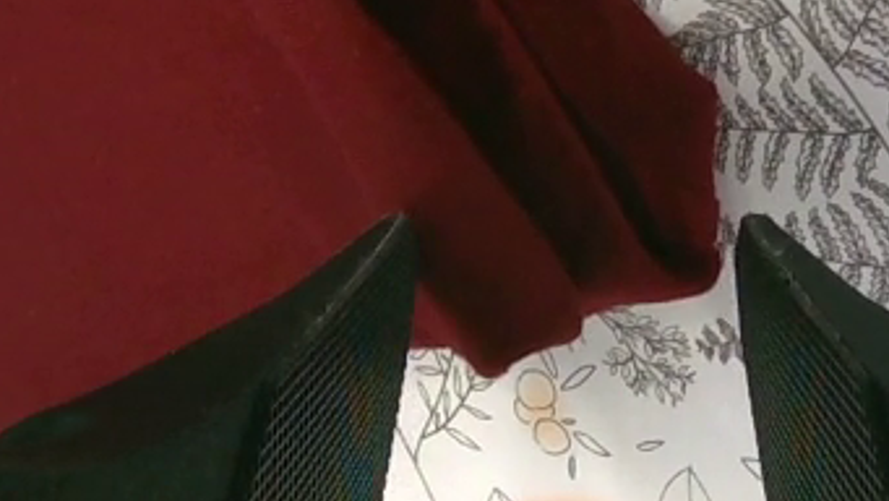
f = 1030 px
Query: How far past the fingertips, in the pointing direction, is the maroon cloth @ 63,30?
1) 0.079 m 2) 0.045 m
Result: 1
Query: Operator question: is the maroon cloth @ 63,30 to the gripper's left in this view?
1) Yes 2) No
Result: 1
